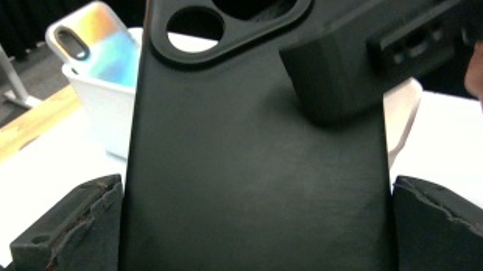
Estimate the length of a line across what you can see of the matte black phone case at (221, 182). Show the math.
True span: about 6.8 cm
Edge pixels: (126, 182), (388, 183)
Span in the image = sqrt((388 - 126)^2 + (183 - 182)^2) = 262 px
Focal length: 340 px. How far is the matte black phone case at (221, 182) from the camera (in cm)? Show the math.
Distance from the camera = focal length * true span / span in the image = 340 * 6.8 / 262 = 8.8 cm
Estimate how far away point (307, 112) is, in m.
0.09
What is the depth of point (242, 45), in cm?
9.9
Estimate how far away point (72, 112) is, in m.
0.45
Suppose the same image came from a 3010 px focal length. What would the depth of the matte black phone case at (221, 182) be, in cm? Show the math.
Distance from the camera = focal length * true span / span in the image = 3010 * 6.8 / 262 = 78.1 cm
